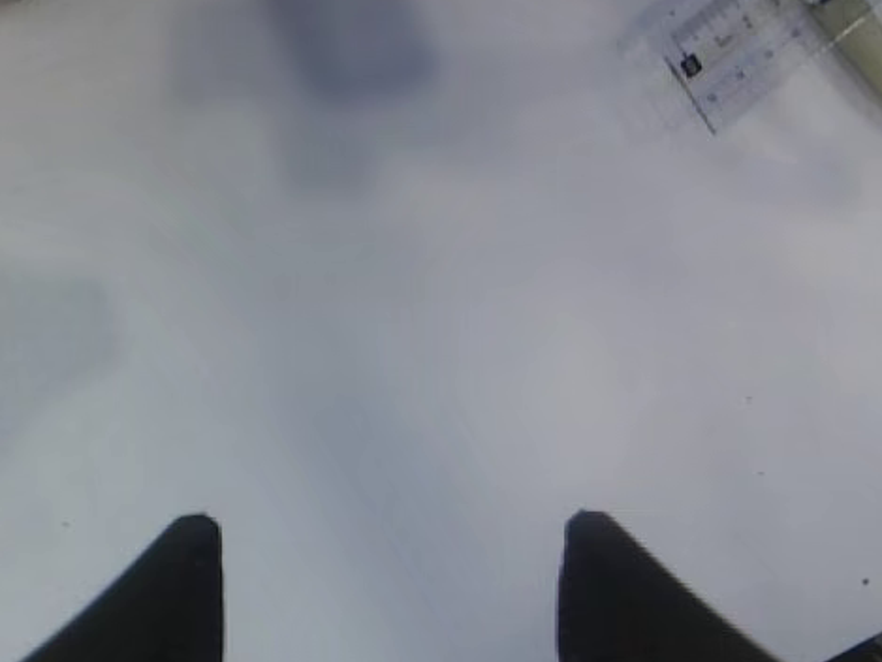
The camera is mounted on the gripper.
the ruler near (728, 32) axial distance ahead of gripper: 0.176 m
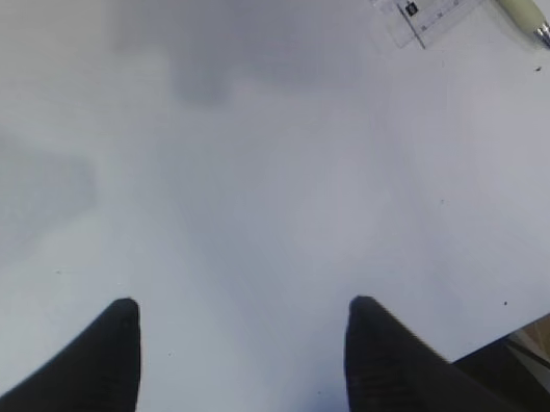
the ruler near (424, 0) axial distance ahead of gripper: 0.170 m
